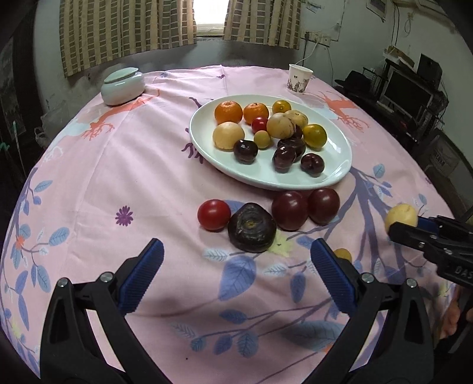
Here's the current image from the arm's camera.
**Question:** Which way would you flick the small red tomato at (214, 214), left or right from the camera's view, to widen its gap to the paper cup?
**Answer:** Left

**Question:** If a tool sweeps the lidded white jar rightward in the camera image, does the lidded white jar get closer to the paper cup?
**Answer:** Yes

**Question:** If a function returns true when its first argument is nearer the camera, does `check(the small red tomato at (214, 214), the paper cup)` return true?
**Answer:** Yes

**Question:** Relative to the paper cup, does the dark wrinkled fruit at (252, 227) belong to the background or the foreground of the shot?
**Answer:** The foreground

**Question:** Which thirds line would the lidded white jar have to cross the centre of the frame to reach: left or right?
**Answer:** Right

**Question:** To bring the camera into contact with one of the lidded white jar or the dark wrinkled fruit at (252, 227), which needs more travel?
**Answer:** The lidded white jar

